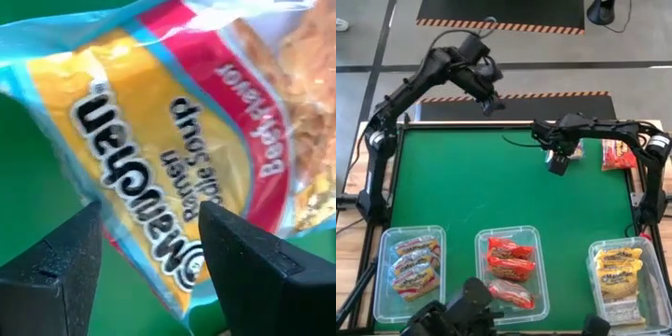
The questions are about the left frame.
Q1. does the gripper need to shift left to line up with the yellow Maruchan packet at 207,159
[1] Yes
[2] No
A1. 2

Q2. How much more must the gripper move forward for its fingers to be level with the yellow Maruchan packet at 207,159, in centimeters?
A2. 0.6 centimeters.

